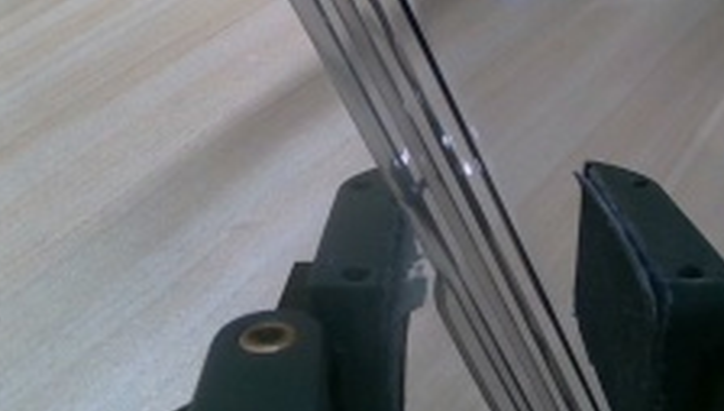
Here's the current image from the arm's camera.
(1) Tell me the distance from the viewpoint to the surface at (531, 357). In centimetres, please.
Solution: about 9.4 centimetres
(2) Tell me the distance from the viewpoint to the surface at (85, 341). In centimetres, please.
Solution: about 14.1 centimetres
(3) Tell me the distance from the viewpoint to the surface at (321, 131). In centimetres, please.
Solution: about 16.9 centimetres
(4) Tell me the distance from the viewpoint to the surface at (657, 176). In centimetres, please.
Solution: about 17.6 centimetres
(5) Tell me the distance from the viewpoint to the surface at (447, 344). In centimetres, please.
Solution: about 14.9 centimetres
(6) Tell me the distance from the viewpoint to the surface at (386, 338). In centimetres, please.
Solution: about 7.6 centimetres
